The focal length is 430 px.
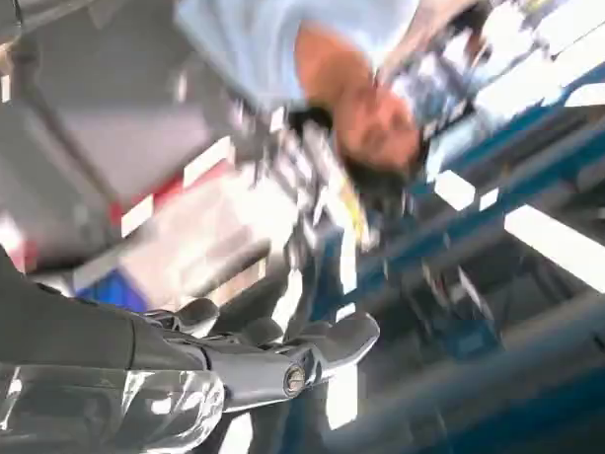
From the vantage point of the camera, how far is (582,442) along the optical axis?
6.270ft

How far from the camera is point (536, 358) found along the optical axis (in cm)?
218.9

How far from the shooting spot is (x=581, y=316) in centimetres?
210.7

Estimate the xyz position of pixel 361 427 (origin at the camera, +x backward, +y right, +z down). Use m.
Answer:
(-2.426, 0.327, 1.132)

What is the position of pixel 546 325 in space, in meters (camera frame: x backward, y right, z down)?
(-2.164, 1.177, 0.478)

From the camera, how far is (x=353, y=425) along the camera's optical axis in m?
2.43

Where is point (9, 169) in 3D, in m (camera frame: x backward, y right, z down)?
(-1.127, -0.824, -0.163)

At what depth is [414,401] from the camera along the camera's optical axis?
7.693 feet

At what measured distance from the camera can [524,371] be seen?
2.21 metres

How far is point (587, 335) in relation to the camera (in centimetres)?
212.3

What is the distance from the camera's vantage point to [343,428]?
244.6 cm

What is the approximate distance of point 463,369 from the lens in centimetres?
226.1
